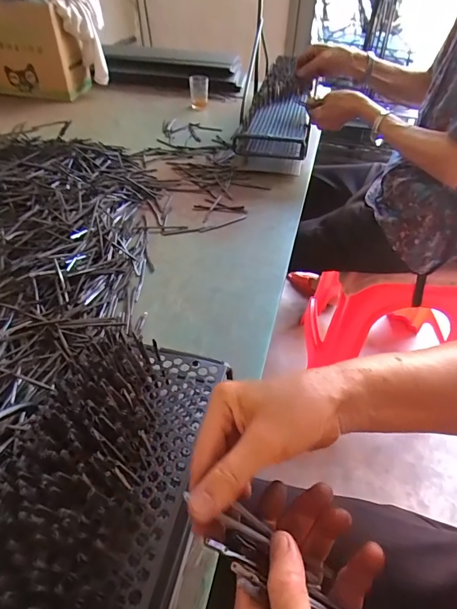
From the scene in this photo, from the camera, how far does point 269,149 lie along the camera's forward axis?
81.7 cm

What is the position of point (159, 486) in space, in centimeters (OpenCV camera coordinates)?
(-5.0, 13.3, 28.2)

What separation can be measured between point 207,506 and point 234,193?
665 mm

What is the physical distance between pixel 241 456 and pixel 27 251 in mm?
509

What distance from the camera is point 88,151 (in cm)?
86.4

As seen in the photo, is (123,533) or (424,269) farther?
(424,269)

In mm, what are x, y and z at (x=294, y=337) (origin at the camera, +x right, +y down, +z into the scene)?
(221, 110, 1284)

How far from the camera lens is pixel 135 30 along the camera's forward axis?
2.13 metres

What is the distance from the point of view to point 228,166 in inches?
34.20

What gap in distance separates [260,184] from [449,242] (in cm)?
39.2

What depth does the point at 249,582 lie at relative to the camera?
0.22 m

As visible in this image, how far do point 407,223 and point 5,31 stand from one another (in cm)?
122.2

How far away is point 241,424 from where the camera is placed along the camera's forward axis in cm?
25.1

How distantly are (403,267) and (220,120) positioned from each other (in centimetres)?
71.3

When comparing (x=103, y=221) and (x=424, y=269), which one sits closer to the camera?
(x=103, y=221)

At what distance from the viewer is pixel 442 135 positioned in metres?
0.64

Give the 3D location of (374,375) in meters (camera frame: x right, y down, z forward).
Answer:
(0.100, 0.049, 0.264)

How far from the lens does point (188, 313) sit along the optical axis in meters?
0.53

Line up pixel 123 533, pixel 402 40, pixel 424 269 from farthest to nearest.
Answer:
pixel 402 40 → pixel 424 269 → pixel 123 533

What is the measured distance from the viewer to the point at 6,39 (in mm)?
1123

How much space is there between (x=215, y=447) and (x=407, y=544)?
24.7 cm

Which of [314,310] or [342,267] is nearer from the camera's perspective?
[342,267]

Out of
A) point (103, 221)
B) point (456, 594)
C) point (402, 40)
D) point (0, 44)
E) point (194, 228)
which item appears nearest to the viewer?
point (456, 594)
